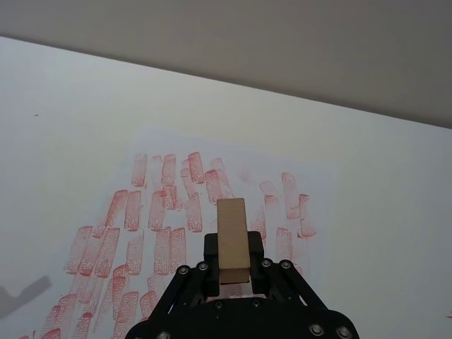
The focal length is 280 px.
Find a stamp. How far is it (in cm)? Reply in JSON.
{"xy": [232, 224], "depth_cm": 16.5}
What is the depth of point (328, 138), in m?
0.30
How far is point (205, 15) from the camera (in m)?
0.32
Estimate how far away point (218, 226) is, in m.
0.17
